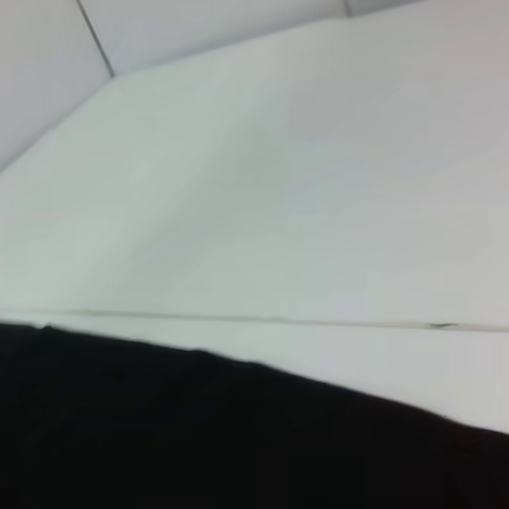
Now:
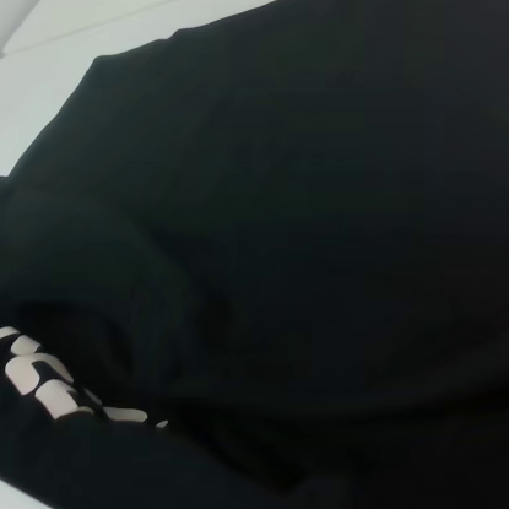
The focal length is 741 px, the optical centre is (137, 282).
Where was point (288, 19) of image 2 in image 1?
[153, 398]
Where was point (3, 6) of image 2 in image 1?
out of view
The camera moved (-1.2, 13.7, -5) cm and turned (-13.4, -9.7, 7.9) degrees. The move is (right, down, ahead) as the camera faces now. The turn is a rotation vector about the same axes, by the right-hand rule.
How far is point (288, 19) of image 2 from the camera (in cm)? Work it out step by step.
Same point in image 1: (153, 398)
Lens distortion: small
Corrected for the turn = (153, 398) rotated by (13.4, 9.7, -7.9) degrees = (284, 212)
Parallax in y = 212 - 19 = 193 px
Pixels from centre = 212 - 282 = -70 px
Depth = (focal length * move down - pixels from centre * move ahead) / parallax = (741 * 13.7 - (-70) * (-5)) / 193 = (10151.7 - 350) / 193 = 9801.7 / 193 = 50.8 cm
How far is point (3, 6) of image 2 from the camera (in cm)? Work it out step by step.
Same point in image 1: out of view, so can't triangulate
Depth ≈ 98.5 cm
